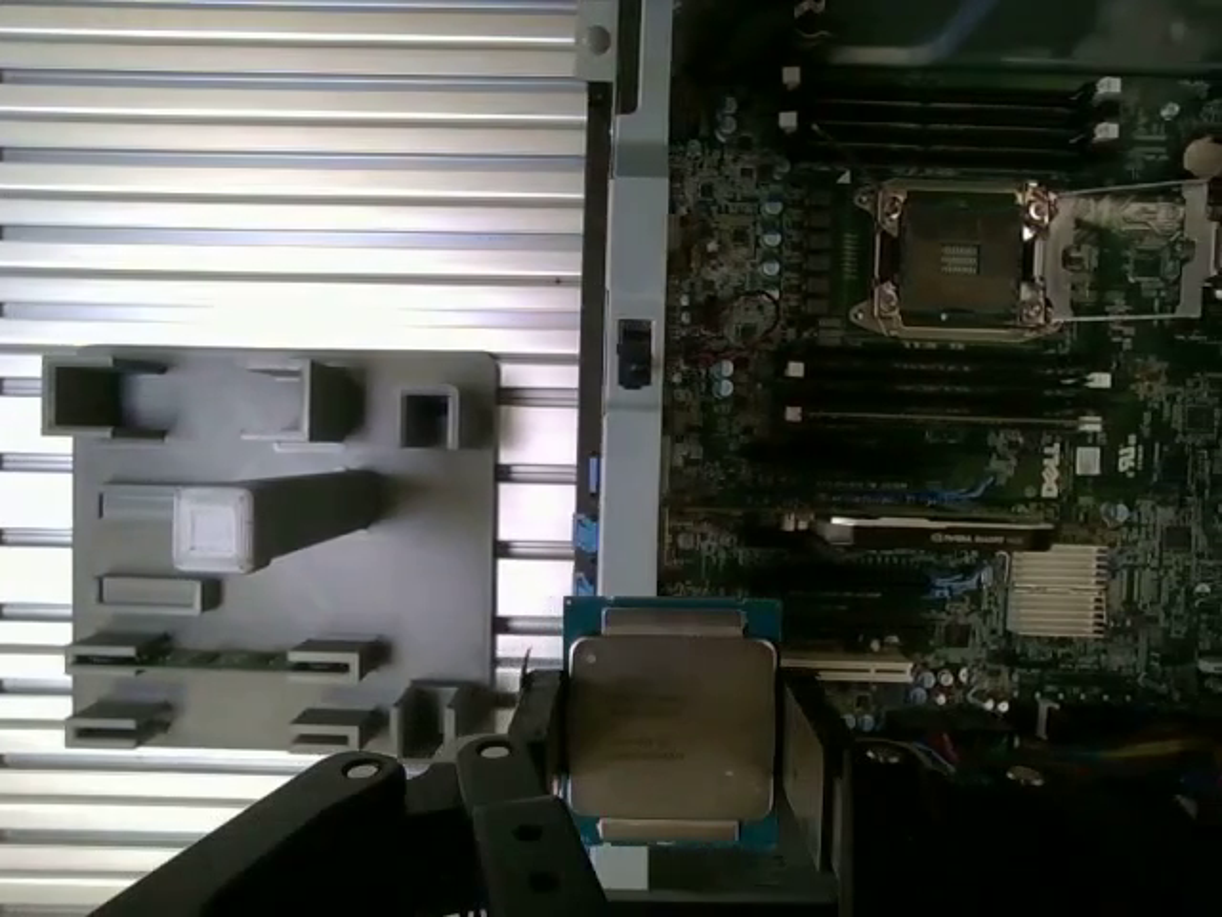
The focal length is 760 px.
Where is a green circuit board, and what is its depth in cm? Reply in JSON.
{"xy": [923, 428], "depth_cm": 36.5}
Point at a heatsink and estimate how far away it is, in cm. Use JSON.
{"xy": [1058, 583], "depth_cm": 36.3}
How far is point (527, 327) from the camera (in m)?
0.386
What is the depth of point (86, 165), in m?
0.387
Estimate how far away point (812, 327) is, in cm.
36.3
